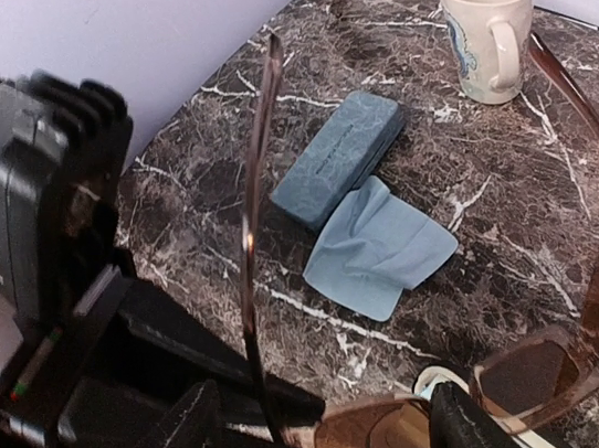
<question>Please report the left/right offset of the closed grey-blue case at (339, 156) from the gripper. [cm]</question>
<answer>right by 1.5 centimeters</answer>
<question>Determine if the end effector, advanced 47 centimeters along its pointing direction, would still be short of the closed grey-blue case at (339, 156).</question>
<answer>no</answer>
